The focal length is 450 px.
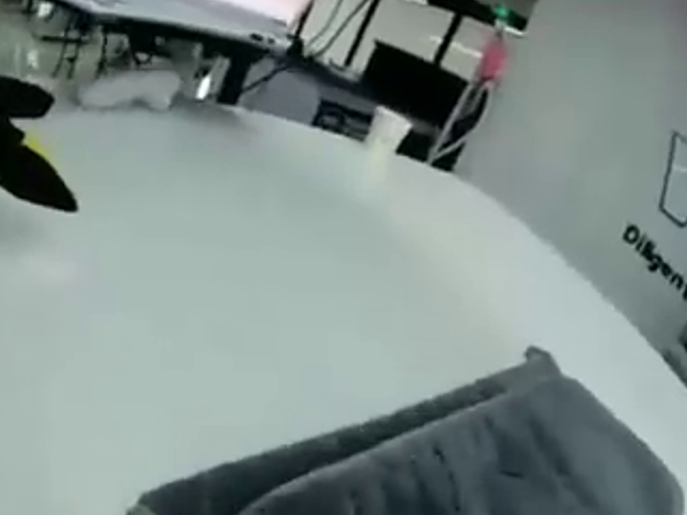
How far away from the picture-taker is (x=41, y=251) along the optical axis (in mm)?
202

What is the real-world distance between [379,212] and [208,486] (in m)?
0.423

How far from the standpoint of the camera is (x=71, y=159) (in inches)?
12.10

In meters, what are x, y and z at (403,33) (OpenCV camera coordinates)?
(0.658, -2.132, 3.931)

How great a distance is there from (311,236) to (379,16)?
4.463 meters

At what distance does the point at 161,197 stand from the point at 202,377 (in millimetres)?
176

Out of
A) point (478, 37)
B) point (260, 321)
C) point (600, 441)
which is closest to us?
point (260, 321)

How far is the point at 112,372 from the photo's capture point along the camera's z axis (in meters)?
0.163

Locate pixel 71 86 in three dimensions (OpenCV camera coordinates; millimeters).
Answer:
(-333, -239, 484)

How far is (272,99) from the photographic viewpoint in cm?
220.1

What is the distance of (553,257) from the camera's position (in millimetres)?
901

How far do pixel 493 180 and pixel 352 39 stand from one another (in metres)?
2.550

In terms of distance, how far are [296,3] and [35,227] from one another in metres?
0.433

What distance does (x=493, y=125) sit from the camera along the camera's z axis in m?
2.697

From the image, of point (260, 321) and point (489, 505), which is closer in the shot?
point (489, 505)

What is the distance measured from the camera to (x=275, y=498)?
0.125 m

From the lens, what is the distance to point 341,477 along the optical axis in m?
0.145

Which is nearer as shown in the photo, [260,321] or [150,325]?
[150,325]

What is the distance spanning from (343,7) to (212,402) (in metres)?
5.094

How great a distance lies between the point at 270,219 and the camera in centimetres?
36.6

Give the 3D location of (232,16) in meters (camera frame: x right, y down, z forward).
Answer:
(-0.126, -0.325, 0.527)

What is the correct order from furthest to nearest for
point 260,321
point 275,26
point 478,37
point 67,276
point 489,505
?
point 478,37
point 275,26
point 260,321
point 67,276
point 489,505

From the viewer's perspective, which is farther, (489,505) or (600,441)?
(600,441)
